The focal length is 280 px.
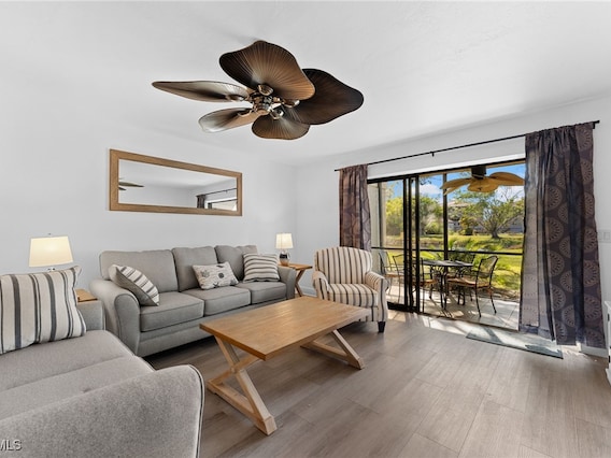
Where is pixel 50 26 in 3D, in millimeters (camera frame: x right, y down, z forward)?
(-1576, -1248, 1638)

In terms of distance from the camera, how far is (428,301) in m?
4.51

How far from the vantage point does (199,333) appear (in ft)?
8.85

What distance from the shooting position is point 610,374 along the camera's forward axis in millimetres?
2282

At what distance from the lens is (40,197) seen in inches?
101

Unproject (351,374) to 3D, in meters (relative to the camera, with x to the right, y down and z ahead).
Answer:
(0.36, 1.18, 2.29)

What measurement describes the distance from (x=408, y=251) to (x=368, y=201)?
3.12 ft

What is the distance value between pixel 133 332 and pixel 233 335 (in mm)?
1033

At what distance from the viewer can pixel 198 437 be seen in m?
0.78

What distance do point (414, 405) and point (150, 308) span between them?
223 centimetres

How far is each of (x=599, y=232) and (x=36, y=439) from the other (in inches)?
159

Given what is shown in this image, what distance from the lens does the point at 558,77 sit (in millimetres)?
2401

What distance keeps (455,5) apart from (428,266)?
3.65 m

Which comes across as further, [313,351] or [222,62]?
[313,351]

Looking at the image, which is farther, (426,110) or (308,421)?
(426,110)

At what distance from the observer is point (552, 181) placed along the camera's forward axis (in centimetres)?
294

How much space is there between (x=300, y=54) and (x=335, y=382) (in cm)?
244

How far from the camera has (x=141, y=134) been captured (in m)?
3.27

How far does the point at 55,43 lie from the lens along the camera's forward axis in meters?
1.78

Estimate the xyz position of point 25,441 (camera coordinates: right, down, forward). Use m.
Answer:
(-0.54, 0.41, 0.51)

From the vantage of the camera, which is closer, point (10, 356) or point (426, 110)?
point (10, 356)

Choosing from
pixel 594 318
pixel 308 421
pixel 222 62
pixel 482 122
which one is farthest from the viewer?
pixel 482 122

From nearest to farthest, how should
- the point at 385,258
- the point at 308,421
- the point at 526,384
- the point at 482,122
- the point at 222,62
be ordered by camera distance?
the point at 222,62
the point at 308,421
the point at 526,384
the point at 482,122
the point at 385,258
